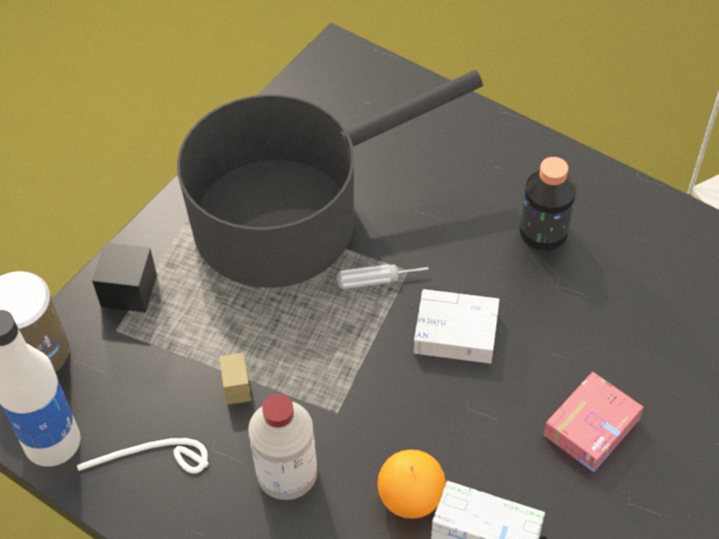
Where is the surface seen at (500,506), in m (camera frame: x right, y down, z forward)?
(0.123, 0.207, 1.100)

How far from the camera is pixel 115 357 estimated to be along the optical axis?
4.605 ft

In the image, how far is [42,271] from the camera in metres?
2.43

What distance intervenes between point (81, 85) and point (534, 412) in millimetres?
1667

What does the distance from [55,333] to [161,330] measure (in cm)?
12.5

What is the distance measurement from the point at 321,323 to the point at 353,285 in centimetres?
5.9

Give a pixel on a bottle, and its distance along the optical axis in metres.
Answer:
(283,447), 1.218 metres

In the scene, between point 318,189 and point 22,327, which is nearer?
point 22,327

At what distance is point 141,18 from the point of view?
9.294ft

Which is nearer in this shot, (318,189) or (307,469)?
(307,469)

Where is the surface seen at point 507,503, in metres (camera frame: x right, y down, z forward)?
(0.129, 0.205, 1.101)

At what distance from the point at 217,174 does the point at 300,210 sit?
0.12m

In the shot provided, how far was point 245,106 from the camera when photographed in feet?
4.86

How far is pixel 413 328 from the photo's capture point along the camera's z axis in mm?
1419

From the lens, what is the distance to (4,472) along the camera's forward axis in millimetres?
1342

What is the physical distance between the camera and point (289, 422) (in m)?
1.21

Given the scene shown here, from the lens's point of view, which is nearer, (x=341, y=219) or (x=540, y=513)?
(x=540, y=513)

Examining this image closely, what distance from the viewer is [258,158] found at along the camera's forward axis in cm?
155.6
